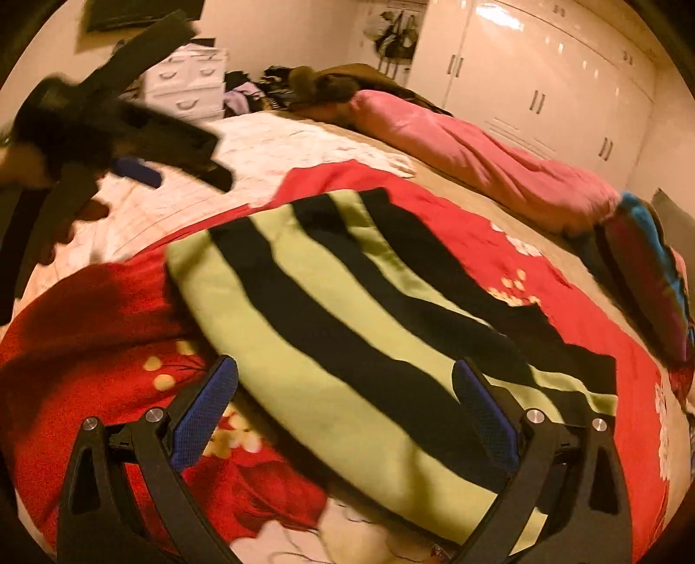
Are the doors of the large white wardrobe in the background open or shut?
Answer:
The doors of the large white wardrobe are shut.
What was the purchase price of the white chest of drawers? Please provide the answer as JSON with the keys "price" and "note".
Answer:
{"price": null, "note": "The purchase price cannot be determined from the photo."}
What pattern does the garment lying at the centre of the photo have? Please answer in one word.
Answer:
Striped
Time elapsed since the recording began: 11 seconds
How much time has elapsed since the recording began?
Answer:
The time elapsed since the recording began is 11 seconds.
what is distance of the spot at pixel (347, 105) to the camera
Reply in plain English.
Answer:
The range from the camera to the spot at pixel (347, 105) is 80.2 cm.
